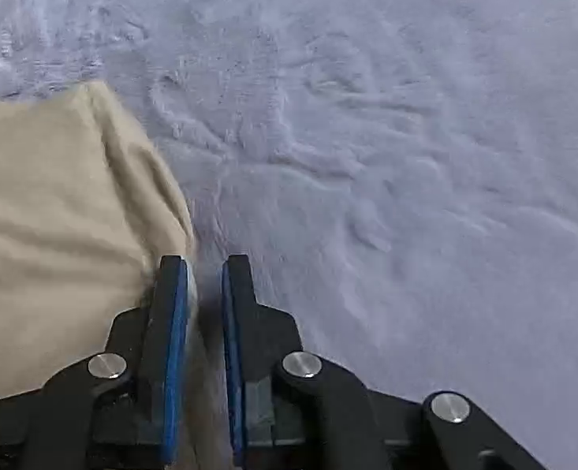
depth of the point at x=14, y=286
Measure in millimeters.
Somewhere near 113 mm.
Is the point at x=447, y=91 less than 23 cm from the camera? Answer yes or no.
Yes
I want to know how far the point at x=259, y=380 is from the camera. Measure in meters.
0.079 m.
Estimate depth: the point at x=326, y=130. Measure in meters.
Looks like 0.113 m.
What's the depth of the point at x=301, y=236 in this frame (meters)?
Its depth is about 0.112 m.
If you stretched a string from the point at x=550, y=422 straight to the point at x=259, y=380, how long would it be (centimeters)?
Estimated: 6.9 cm.
